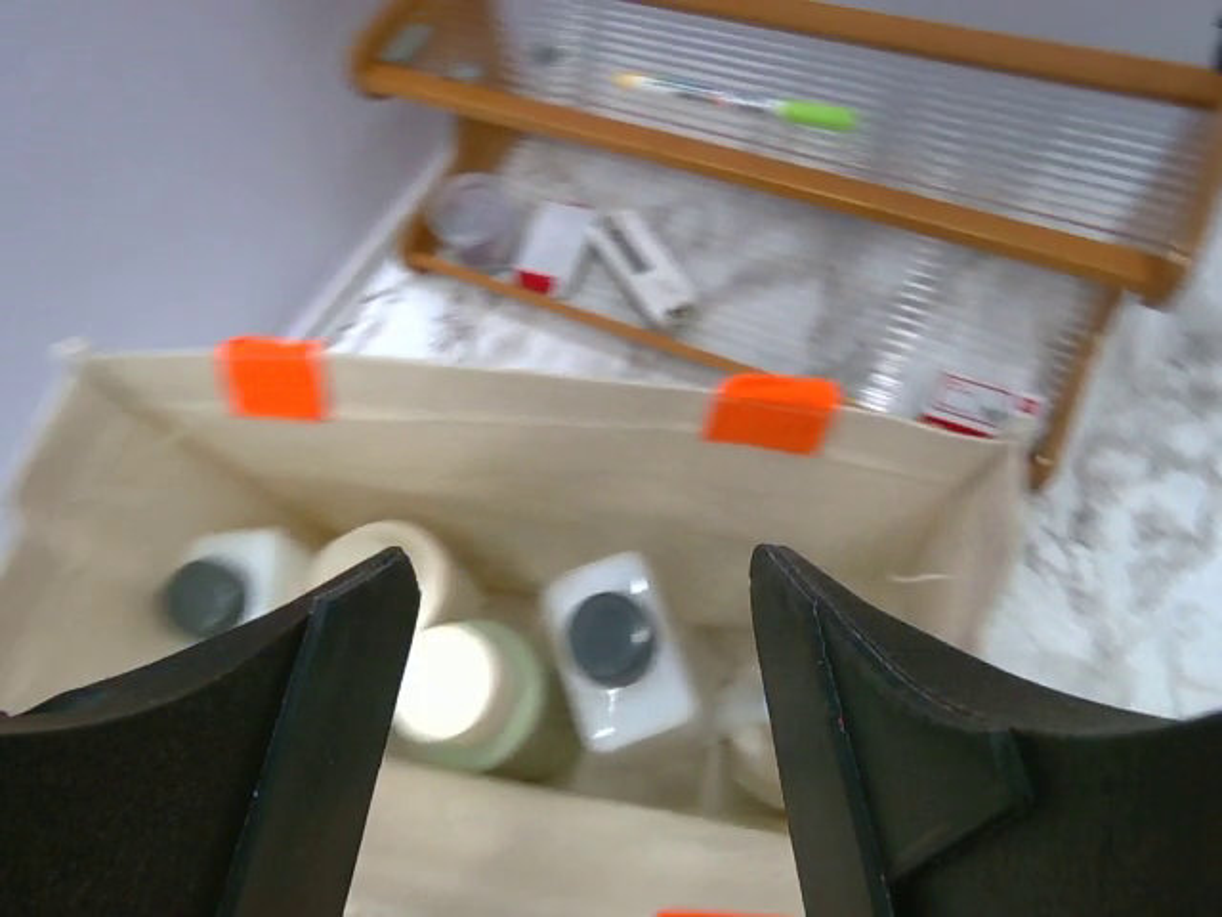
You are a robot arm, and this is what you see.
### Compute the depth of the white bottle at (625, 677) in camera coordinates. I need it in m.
The white bottle at (625, 677) sits about 0.285 m away.

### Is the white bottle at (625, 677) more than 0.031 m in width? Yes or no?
yes

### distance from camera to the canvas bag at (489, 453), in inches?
I'd estimate 12.5 in.

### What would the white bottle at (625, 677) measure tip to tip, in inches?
2.9 in.

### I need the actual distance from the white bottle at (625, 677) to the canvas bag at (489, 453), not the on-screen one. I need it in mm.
roughly 108 mm

